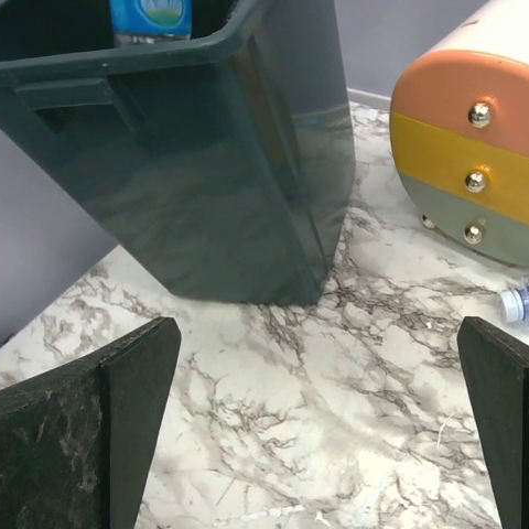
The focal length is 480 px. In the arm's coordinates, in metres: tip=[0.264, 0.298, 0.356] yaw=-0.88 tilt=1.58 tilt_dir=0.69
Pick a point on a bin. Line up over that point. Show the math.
Bin: at (189, 135)
Going straight down, the gripper lands: below the picture
Gap right in the picture ≈ -0.116 m
Gap up in the picture ≈ 0.226 m
Picture right, in the arm's axes = (cos(yaw), sin(yaw)) = (cos(-0.88), sin(-0.88)) = (0.637, -0.771)
Picture up, in the arm's axes = (-sin(yaw), cos(yaw)) = (0.771, 0.637)
Move = gap right · picture right + gap up · picture up = -0.116 · (0.637, -0.771) + 0.226 · (0.771, 0.637) = (0.100, 0.233) m
New position = tip + move = (0.264, 0.298) + (0.100, 0.233) = (0.364, 0.531) m
Length of the move = √(0.100² + 0.233²) = 0.254 m
Lined up before moving (within 0.02 m)? 0.254 ≥ 0.02, so no
